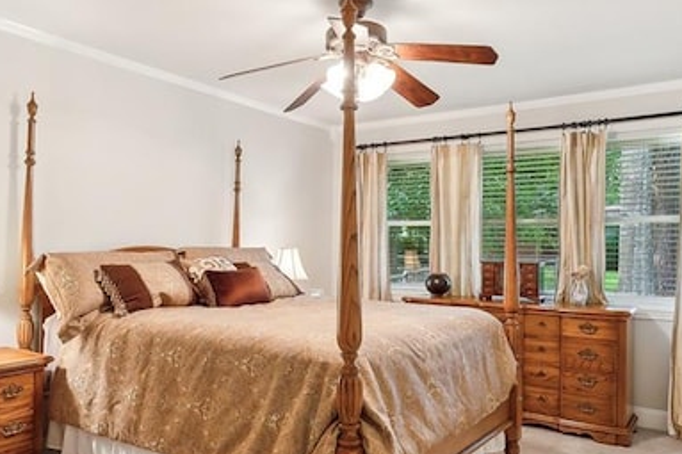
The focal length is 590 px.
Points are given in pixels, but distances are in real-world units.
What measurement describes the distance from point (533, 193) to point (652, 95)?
3.63 ft

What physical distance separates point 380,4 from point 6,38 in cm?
210

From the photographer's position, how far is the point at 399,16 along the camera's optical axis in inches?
124

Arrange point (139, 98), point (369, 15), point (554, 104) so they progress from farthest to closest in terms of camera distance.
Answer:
1. point (554, 104)
2. point (139, 98)
3. point (369, 15)

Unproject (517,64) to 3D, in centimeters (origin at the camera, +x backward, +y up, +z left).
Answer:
(-397, 106, -115)

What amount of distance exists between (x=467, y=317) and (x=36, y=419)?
2.26 metres

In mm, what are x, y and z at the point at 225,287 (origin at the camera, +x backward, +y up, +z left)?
(-3544, -369, 705)

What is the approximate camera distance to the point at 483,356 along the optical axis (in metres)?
3.09

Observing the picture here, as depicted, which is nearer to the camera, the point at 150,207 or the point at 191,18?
the point at 191,18

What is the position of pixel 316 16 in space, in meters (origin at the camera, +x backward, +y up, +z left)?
(-3.14, 1.10, 0.14)

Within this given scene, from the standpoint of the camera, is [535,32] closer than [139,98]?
Yes

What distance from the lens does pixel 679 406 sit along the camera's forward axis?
4.08m

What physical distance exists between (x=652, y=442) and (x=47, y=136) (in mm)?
4364

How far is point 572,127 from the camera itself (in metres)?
4.68

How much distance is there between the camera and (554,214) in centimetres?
489

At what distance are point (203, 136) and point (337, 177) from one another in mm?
1881

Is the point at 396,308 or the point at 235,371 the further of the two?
the point at 396,308

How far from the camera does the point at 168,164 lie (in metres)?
4.23

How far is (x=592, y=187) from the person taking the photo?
456 cm

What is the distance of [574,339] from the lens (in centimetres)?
417

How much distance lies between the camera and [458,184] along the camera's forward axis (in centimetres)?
521

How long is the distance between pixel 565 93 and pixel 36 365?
4.12 metres

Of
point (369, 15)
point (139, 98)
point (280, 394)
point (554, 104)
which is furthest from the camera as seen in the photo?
point (554, 104)
